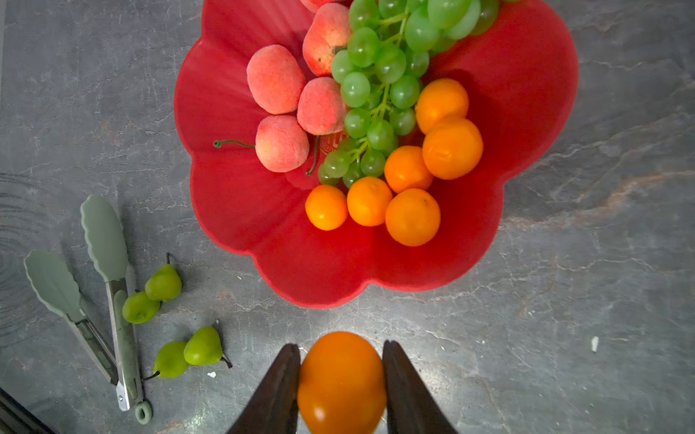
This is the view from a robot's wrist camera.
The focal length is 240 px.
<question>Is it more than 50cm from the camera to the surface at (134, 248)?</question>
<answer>No</answer>
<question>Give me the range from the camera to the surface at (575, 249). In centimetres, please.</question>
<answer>Approx. 15.6cm</answer>
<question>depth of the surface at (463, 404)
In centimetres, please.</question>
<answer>Approx. 17.9cm</answer>
